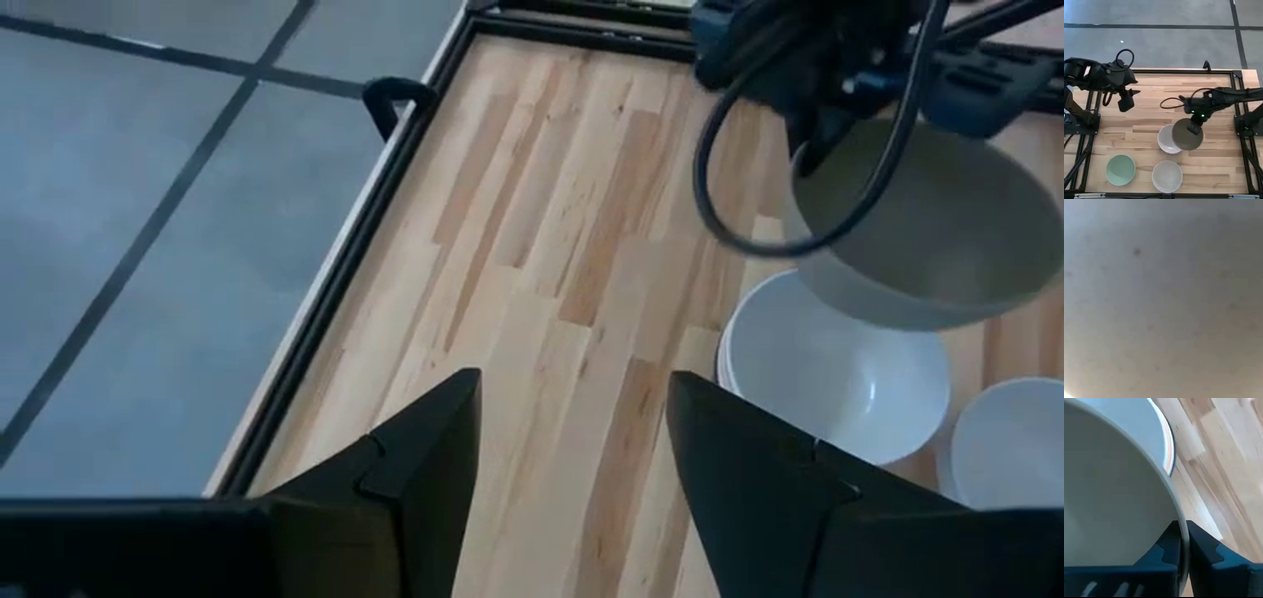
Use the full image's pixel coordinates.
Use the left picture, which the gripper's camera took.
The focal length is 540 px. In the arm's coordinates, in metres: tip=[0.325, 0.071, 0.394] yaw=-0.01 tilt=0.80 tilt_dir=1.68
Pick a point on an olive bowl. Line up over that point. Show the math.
Olive bowl: at (931, 225)
Where the gripper would land: (610, 523)
Gap right in the image ≈ 0.217 m
Gap up in the image ≈ 0.161 m
Image right, in the arm's axes = (cos(yaw), sin(yaw)) = (cos(-0.01), sin(-0.01)) = (1.000, -0.010)
Image up, in the arm's axes = (-sin(yaw), cos(yaw)) = (0.010, 1.000)
Move = gap right * image right + gap up * image up = 0.217 * (1.000, -0.010) + 0.161 * (0.010, 1.000) = (0.219, 0.159) m
New position = tip + move = (0.325, 0.071) + (0.219, 0.159) = (0.544, 0.230) m
Length of the move = sqrt(0.219^2 + 0.159^2) = 0.271 m
Lined up to begin with (within 0.02 m)? 0.271 >= 0.02, so no
